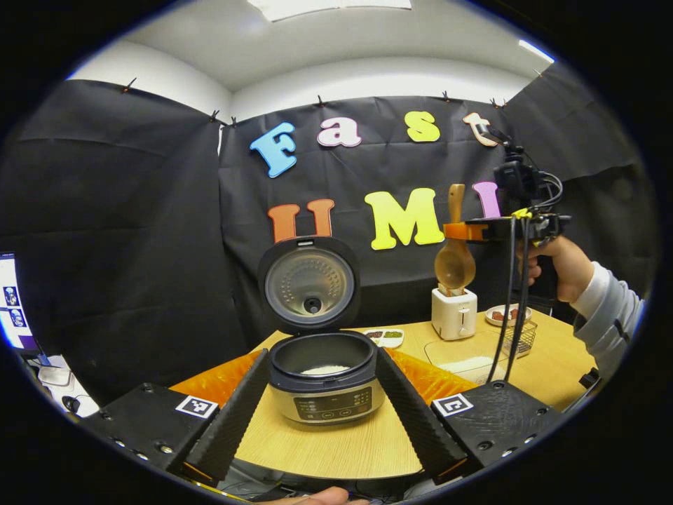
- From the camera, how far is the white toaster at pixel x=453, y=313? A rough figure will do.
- 59 cm
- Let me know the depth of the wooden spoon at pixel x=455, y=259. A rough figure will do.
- 36 cm
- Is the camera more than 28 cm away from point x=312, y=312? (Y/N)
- Y
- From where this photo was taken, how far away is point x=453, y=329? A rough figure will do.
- 59 cm
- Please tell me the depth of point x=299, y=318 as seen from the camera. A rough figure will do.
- 47 cm
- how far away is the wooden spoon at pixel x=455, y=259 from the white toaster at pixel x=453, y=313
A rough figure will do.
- 34 cm
